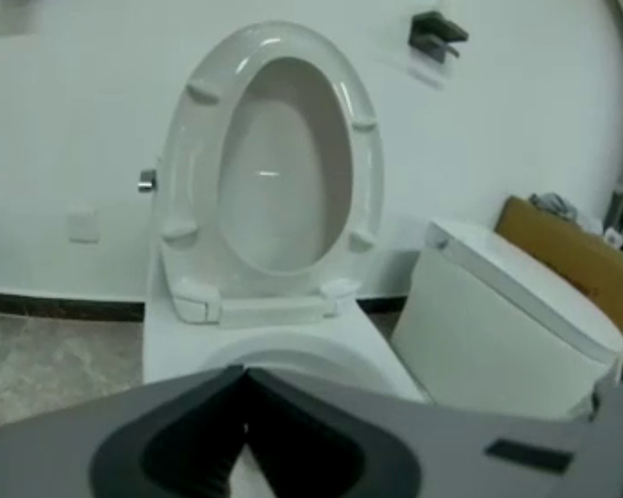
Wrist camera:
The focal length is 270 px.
Query: What's the distance to the spot at x=74, y=288 from the camera position? Measure in centimeters.
Result: 62.6
Query: What is the distance between the camera and the spot at x=207, y=100? Measure in centimeters.
Result: 29.8
Query: Estimate the camera's range to the spot at x=318, y=306. Measure in centimeters.
Result: 42.9
Query: If you measured straight from the spot at x=97, y=350 to the spot at x=107, y=13 with a ruler, what would you get? Measure in centimeters.
Result: 95.4
Query: Would you say the spot at x=348, y=206 or the spot at x=97, y=350 is farther from the camera?
Result: spot at x=97, y=350
Query: Tell me how far into the scene the spot at x=279, y=284 sits, measured from the camera. Measure in centimeters.
Result: 39.5
Query: What's the camera's distance to the spot at x=107, y=13? Measure in centimeters.
Result: 37.9
